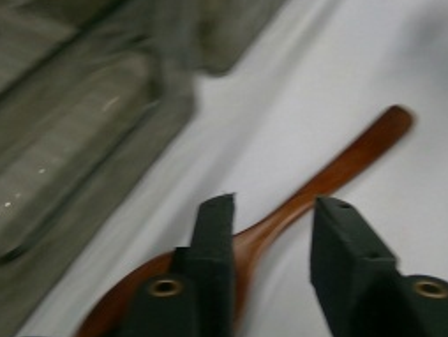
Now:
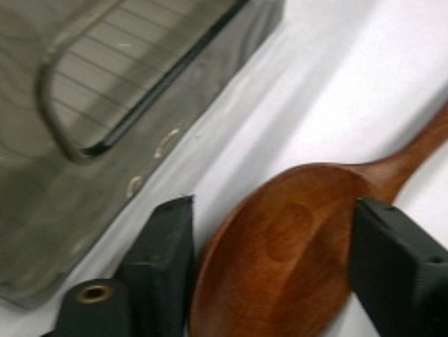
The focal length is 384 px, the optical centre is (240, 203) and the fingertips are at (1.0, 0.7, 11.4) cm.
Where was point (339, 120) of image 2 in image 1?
[243, 193]
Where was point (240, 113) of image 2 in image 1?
[159, 196]
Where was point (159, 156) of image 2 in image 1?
[85, 241]
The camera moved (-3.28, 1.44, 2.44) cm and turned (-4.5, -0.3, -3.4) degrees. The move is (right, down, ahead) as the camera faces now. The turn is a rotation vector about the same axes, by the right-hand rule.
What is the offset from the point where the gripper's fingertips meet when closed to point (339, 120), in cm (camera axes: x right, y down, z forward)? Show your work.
Same point in image 1: (243, 193)
Lens distortion: small
Corrected for the turn = (243, 193) rotated by (4.5, 0.3, 3.4) degrees = (247, 163)
Disparity in x = 247 - 339 = -92 px
Pixels from centre = 247 - 240 = 7 px
Depth = (focal length * move right - pixels from centre * move ahead) / disparity = (384 * (-3.28) - 7 * 2.44) / (-92) = (-1259.52 - 17.08) / (-92) = -1276.6 / (-92) = 13.9 cm
Right of the camera = (x - centre x) * depth / focal length = (339 - 240) * 13.9 / 384 = 3.6 cm
Down from the camera = (y - centre y) * depth / focal length = (120 - 203) * 13.9 / 384 = -3.0 cm
From the fingertips = (right, down, depth) - fingertips = (3.6, -3.0, 13.9) - (1.0, 0.7, 11.4) = (2.6, -3.7, 2.5) cm
If I closed now, would that point be between the fingertips? no
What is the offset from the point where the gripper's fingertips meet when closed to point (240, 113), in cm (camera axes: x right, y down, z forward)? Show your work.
Same point in image 1: (159, 196)
Lens distortion: small
Corrected for the turn = (159, 196) rotated by (4.5, 0.3, 3.4) degrees = (162, 161)
Disparity in x = 162 - 240 = -78 px
Pixels from centre = 162 - 240 = -78 px
Depth = (focal length * move right - pixels from centre * move ahead) / disparity = (384 * (-3.28) - (-78) * 2.44) / (-78) = (-1259.52 - (-190.32)) / (-78) = -1069.2 / (-78) = 13.7 cm
Right of the camera = (x - centre x) * depth / focal length = (240 - 240) * 13.7 / 384 = 0.0 cm
Down from the camera = (y - centre y) * depth / focal length = (113 - 203) * 13.7 / 384 = -3.2 cm
From the fingertips = (right, down, depth) - fingertips = (0.0, -3.2, 13.7) - (1.0, 0.7, 11.4) = (-1.0, -3.9, 2.3) cm
If I closed now, would that point be between the fingertips? no
